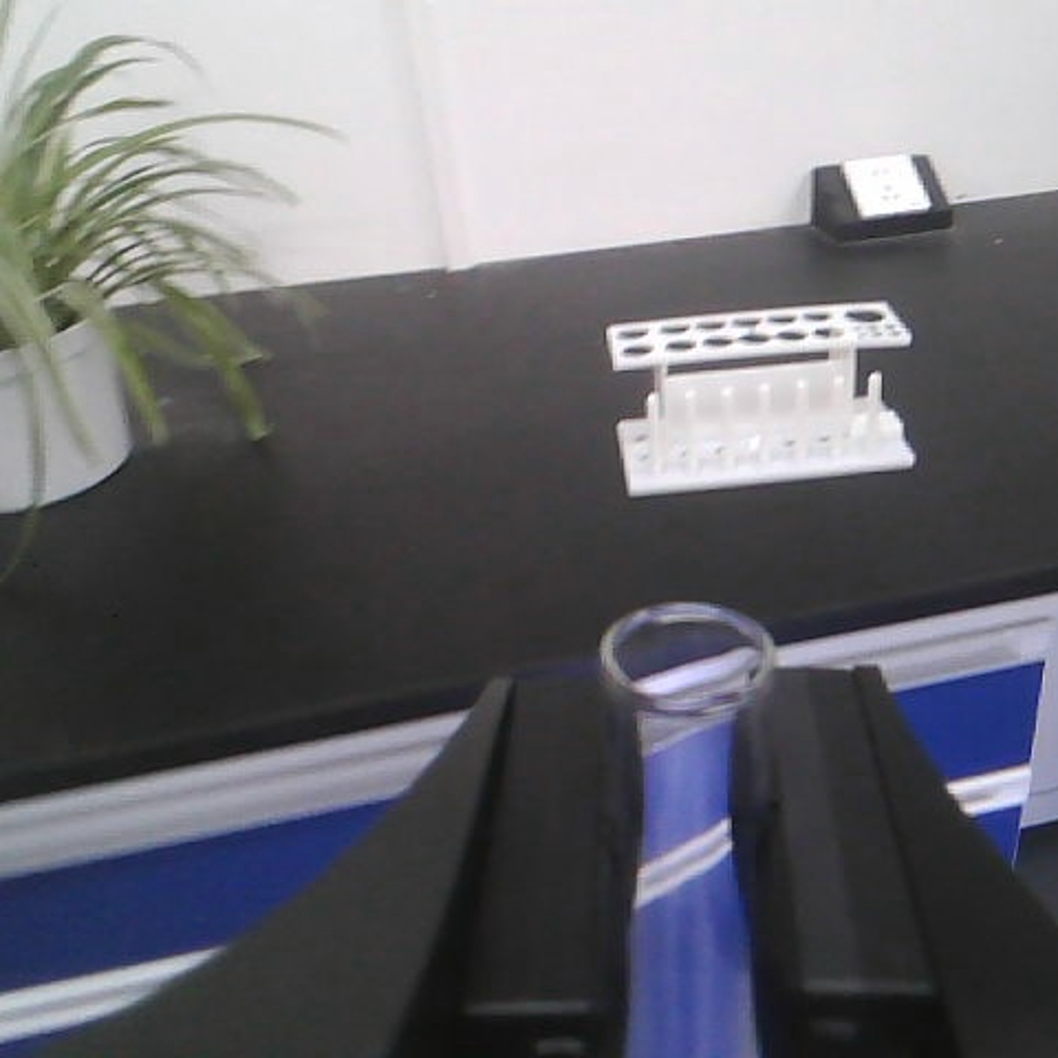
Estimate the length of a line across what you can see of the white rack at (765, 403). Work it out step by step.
Real span ≈ 13.3 cm
Edges: (756, 312), (773, 481)
Apparent span = √((773 - 756)² + (481 - 312)²) = 170 px
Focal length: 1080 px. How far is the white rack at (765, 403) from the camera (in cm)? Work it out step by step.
Depth = focal length × real span / apparent span = 1080 × 13.3 / 170 = 84.5 cm
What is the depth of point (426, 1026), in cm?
6.8
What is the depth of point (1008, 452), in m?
0.829
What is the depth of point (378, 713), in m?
0.621
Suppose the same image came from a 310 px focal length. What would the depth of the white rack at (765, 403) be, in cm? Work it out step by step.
Depth = focal length × real span / apparent span = 310 × 13.3 / 170 = 24.3 cm
